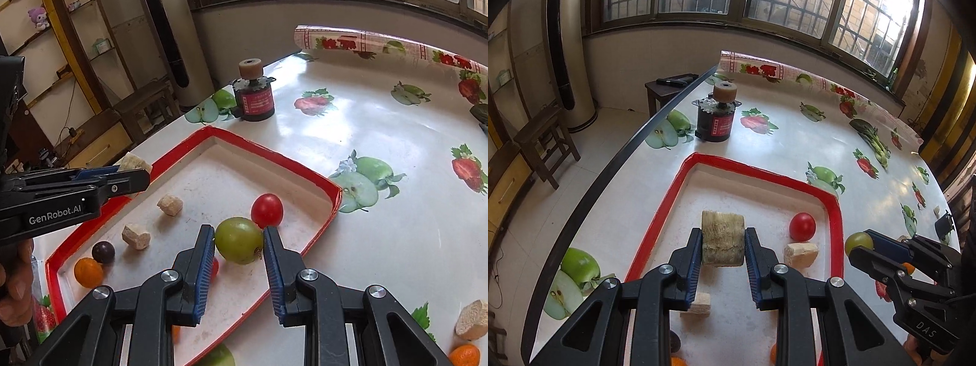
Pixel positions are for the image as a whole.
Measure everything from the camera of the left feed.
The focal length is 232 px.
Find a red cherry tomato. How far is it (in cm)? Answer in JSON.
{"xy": [267, 210], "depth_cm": 19.9}
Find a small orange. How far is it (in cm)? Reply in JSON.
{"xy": [88, 272], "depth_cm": 18.9}
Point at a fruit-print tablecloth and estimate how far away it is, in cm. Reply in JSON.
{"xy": [400, 233], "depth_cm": 17.6}
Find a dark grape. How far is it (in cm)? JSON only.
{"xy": [103, 251], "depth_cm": 21.3}
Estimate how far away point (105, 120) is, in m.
1.632
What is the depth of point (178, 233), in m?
0.236
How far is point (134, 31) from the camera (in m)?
1.655
